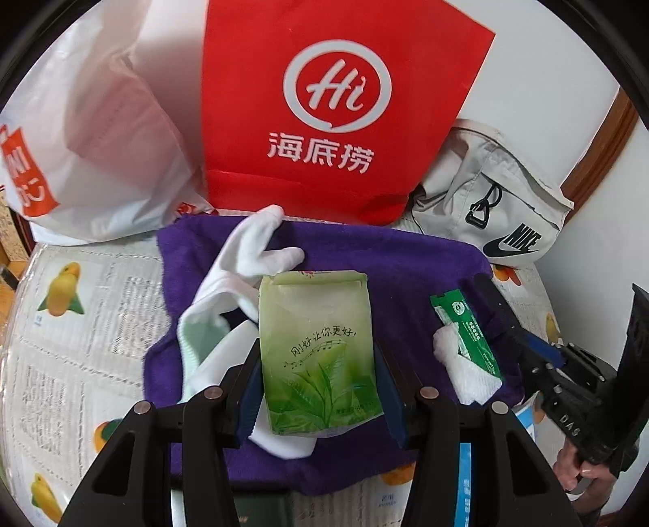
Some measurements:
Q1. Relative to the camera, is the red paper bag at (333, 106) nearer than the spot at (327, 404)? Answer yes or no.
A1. No.

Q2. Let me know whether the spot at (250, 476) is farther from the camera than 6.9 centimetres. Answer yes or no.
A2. Yes.

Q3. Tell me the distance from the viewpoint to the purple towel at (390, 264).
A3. 27 centimetres.

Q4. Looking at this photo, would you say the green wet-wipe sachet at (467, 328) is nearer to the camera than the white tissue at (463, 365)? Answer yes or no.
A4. No.

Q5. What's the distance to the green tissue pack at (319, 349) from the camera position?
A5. 10 centimetres.

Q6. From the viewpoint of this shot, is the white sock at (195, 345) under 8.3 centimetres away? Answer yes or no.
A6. No.

